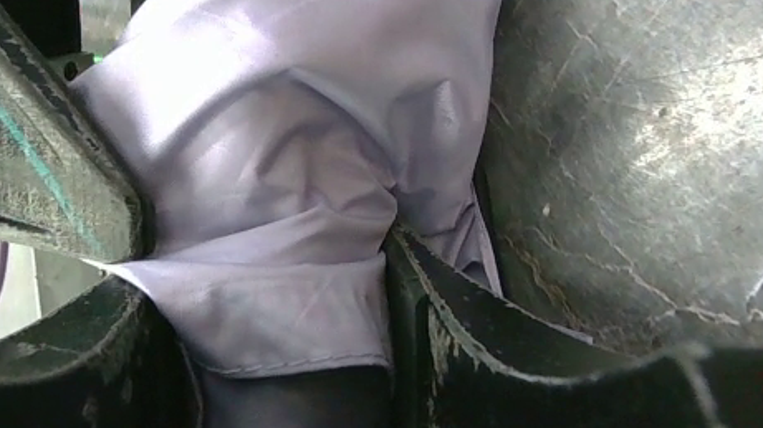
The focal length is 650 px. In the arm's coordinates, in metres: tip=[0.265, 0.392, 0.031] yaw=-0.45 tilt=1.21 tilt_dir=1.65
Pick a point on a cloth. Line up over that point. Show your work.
Cloth: pixel (292, 93)
Spot straight below the gripper: (289, 225)
Offset right in the image ~ 0.037 m
Offset up in the image ~ 0.024 m
Image right, in the arm's axes = (cos(yaw), sin(yaw)) = (cos(-0.45), sin(-0.45)) = (0.900, -0.435)
Image up, in the arm's axes = (-sin(yaw), cos(yaw)) = (0.435, 0.900)
Move = offset right * image right + offset up * image up = 0.037 * (0.900, -0.435) + 0.024 * (0.435, 0.900) = (0.044, 0.006) m
Goal = tip + move = (0.265, 0.392) + (0.044, 0.006) = (0.309, 0.398) m
Distance to move = sqrt(0.044**2 + 0.006**2) = 0.044 m
Lined up already (within 0.02 m)? 0.044 >= 0.02, so no
